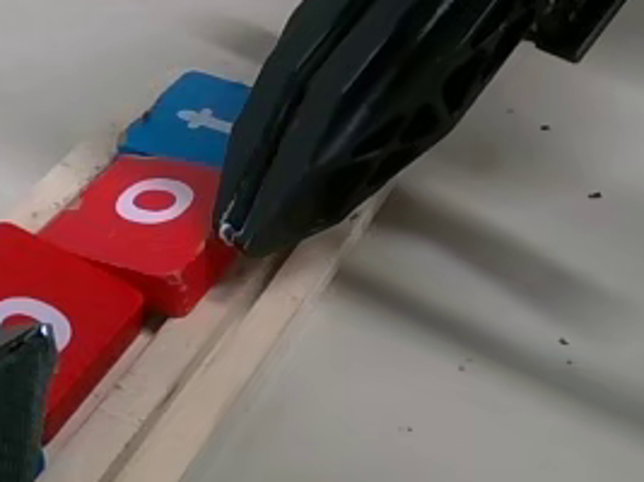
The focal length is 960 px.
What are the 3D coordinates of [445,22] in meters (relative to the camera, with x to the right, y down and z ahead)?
(0.020, -0.036, 0.159)

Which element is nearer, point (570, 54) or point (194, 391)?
point (194, 391)

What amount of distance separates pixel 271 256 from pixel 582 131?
0.09 m

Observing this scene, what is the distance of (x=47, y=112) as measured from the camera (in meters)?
0.21

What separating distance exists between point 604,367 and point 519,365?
0.62 inches

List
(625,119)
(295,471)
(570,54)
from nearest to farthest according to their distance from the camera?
(295,471)
(570,54)
(625,119)

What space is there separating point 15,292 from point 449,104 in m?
0.08

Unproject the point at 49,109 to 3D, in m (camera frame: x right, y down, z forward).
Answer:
(-0.061, -0.029, 0.214)

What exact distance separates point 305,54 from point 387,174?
0.083ft

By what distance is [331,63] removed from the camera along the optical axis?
0.530 feet

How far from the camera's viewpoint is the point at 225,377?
16.1 cm

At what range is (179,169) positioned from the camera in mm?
185

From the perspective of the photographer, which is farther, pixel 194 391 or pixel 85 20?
pixel 85 20

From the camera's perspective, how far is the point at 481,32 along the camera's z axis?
0.16 meters

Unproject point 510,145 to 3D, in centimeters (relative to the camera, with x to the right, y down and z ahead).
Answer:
(4.3, -2.2, 22.1)

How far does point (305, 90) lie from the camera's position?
0.16m

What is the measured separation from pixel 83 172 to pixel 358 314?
0.210 feet

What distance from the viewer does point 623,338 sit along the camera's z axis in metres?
0.18

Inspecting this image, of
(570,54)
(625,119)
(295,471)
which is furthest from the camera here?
(625,119)

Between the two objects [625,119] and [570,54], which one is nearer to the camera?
[570,54]

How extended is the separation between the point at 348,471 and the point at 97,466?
0.04 meters

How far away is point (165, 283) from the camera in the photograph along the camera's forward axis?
0.16 metres

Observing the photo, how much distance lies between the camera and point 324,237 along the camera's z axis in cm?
18.6
